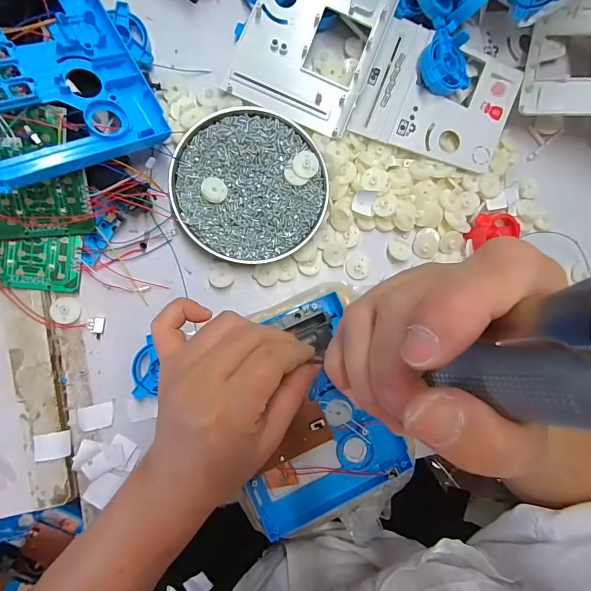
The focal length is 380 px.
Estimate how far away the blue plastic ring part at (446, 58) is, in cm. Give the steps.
Endpoints: (442, 28), (442, 96)
Real size ≈ 6.3 cm
Apparent size = 96 - 28 = 68 px
Depth = focal length * real size / apparent size = 380 * 6.3 / 68 = 35.2 cm
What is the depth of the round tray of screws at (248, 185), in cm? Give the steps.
Endpoints: (168, 185), (329, 185)
Real size ≈ 14.5 cm
Apparent size = 329 - 168 = 161 px
Depth = focal length * real size / apparent size = 380 * 14.5 / 161 = 34.2 cm
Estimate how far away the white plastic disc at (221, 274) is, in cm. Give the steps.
Endpoints: (221, 262), (221, 289)
Real size ≈ 2.5 cm
Apparent size = 289 - 262 = 27 px
Depth = focal length * real size / apparent size = 380 * 2.5 / 27 = 35.2 cm
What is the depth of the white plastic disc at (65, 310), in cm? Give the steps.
Endpoints: (49, 310), (81, 310)
Real size ≈ 2.8 cm
Apparent size = 81 - 49 = 32 px
Depth = focal length * real size / apparent size = 380 * 2.8 / 32 = 33.2 cm
